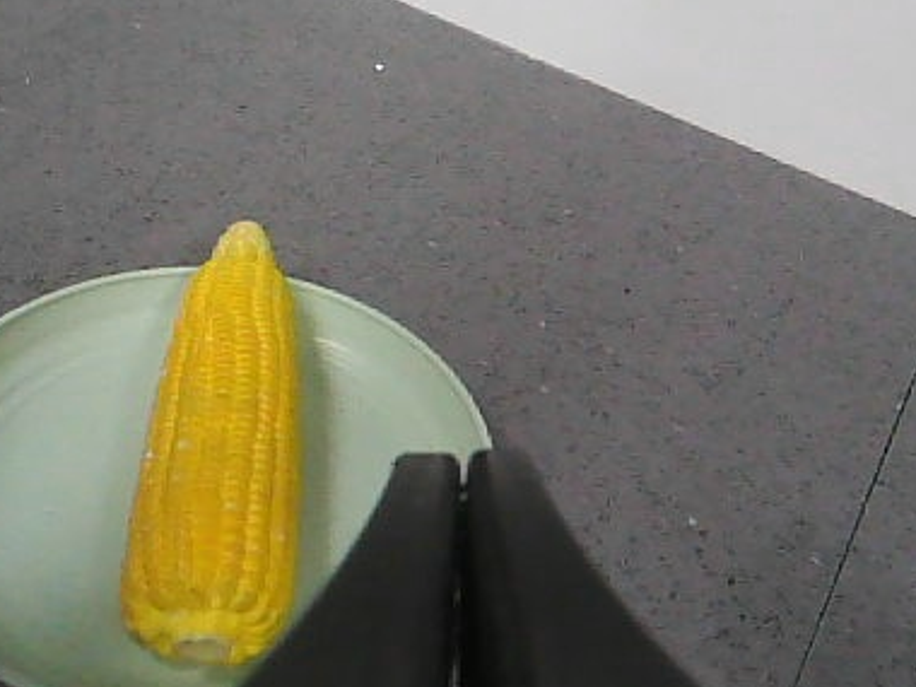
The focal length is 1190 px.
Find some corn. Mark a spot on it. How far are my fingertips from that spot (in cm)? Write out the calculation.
Where the fingertips would meet: at (475, 531), depth ≈ 12.0 cm
Corn: at (208, 582), depth ≈ 33.7 cm
Forward = object depth - fingertip depth = 33.7 - 12.0 = 21.7 cm
Right of the fingertips ≈ -7.5 cm
Down from the fingertips ≈ 6.9 cm
Total distance = √(forward² + right² + down²) = √(21.7² + (-7.5)² + 6.9²) = 24.0 cm
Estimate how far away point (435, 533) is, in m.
0.097
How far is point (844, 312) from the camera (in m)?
0.582
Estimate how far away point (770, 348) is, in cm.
54.7
